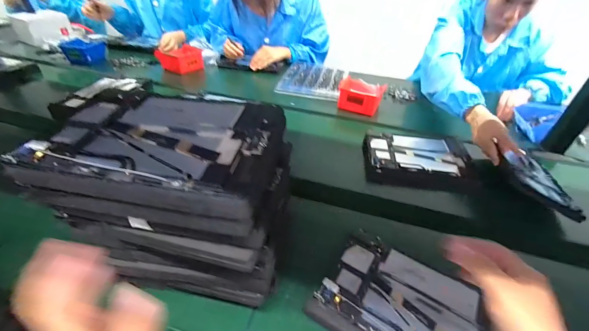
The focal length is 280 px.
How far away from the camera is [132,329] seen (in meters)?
0.213

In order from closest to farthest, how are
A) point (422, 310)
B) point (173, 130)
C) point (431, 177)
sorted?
point (173, 130), point (422, 310), point (431, 177)

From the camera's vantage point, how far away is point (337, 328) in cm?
36.8

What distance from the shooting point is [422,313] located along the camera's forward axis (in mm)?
380

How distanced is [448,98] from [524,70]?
0.471 metres

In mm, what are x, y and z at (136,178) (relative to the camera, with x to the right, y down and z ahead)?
(-142, 12, 252)

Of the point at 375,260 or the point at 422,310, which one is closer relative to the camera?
the point at 422,310

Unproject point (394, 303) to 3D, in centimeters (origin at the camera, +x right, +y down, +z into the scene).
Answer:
(13.9, 19.1, 38.6)

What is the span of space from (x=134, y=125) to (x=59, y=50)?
1.122 metres

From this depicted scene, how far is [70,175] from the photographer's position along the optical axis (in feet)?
0.863

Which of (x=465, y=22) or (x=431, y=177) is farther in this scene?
(x=465, y=22)

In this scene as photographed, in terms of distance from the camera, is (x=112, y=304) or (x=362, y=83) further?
(x=362, y=83)

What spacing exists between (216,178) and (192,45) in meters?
1.025

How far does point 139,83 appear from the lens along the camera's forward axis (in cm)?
90.6

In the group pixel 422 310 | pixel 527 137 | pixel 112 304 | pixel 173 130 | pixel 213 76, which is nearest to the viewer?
pixel 112 304

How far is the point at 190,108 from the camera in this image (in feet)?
1.136

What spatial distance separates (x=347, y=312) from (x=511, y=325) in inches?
8.36

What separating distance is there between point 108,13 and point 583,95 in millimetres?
1641

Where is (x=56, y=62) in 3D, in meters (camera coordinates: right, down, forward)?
(-0.941, -0.409, 1.106)

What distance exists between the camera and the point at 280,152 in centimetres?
34.9

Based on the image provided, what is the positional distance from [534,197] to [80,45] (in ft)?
4.623

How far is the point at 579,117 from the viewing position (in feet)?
2.112

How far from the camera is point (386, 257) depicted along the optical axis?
0.450m
